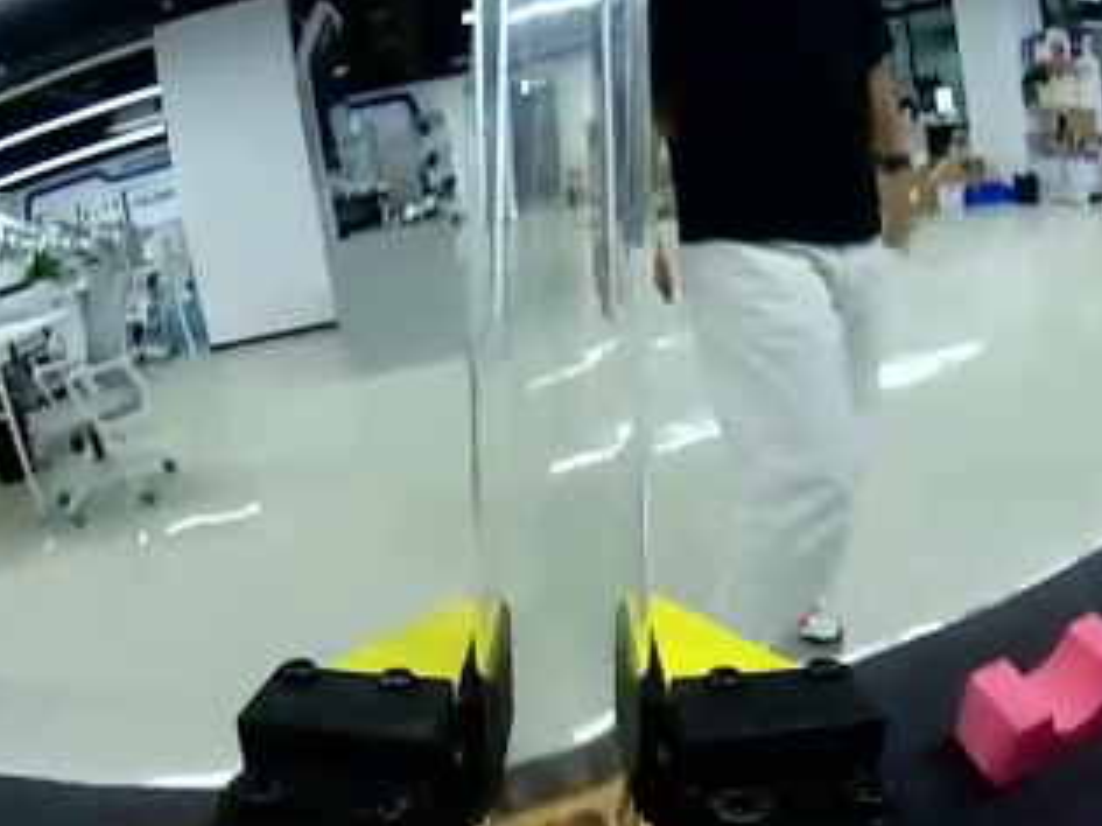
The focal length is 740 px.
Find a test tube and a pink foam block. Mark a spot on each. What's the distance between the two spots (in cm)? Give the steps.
Test tube: pixel (564, 117), depth ≈ 8.7 cm
Pink foam block: pixel (1023, 719), depth ≈ 22.6 cm
Difference in the image plane ≈ 25.0 cm
Depth difference = 22.6 - 8.7 = 13.9 cm
Total distance = √(difference in the image plane² + depth difference²) = √(25.0² + 13.9²) = 28.6 cm
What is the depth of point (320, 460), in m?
2.773
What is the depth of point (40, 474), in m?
2.718
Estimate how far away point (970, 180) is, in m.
5.434
